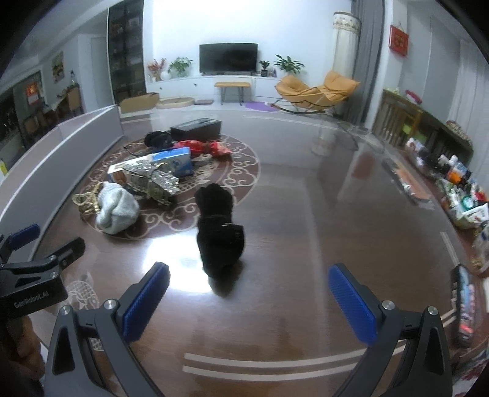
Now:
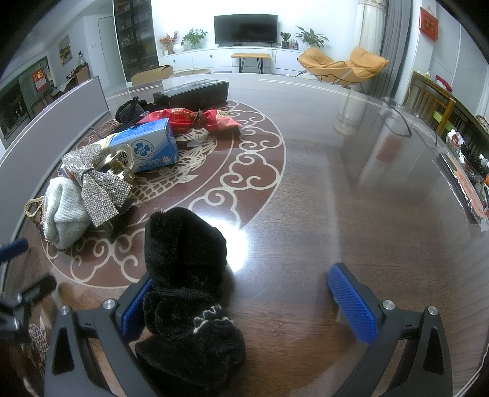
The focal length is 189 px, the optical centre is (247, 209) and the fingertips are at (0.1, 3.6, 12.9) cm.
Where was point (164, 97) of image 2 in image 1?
[181, 131]
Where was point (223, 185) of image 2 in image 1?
[225, 185]
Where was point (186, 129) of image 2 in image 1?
[199, 154]
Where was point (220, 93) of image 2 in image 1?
[216, 130]
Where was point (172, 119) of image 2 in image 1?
[191, 147]
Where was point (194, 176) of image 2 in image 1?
[207, 180]
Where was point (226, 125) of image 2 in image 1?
[224, 152]
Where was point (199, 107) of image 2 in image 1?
[202, 139]
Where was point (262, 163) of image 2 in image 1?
[246, 173]
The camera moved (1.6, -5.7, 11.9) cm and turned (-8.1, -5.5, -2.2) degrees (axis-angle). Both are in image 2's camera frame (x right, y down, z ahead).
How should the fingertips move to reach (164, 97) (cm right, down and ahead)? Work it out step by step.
In image 1: (181, 131)
Lens distortion: too large to triangulate
Depth ~ 19.7 cm
Right of the camera ~ -10.8 cm
Down from the camera ~ -14.6 cm
From the fingertips = (right, down, depth) - fingertips = (-10.8, -14.6, 19.7) - (0.1, 3.6, 12.9) = (-10.9, -18.2, 6.8) cm
Would the fingertips close on that exact spot? no
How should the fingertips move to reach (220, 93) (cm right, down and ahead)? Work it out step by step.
In image 1: (216, 130)
Lens distortion: large, but it has little effect on this depth
Corrected for the turn = (216, 130) rotated by (8.1, 5.5, 2.2) degrees = (237, 97)
Disparity in x = 237 - 220 = 17 px
Pixels from centre = 237 - 247 = -10 px
Depth = (focal length * move right - pixels from centre * move ahead) / disparity = (189 * 1.6 - (-10) * 11.9) / 17 = (302.4 - (-119)) / 17 = 421.4 / 17 = 24.8 cm
Right of the camera ~ -4.2 cm
Down from the camera ~ -17.8 cm
From the fingertips = (right, down, depth) - fingertips = (-4.2, -17.8, 24.8) - (0.1, 3.6, 12.9) = (-4.3, -21.4, 11.9) cm
Would the fingertips close on that exact spot? no
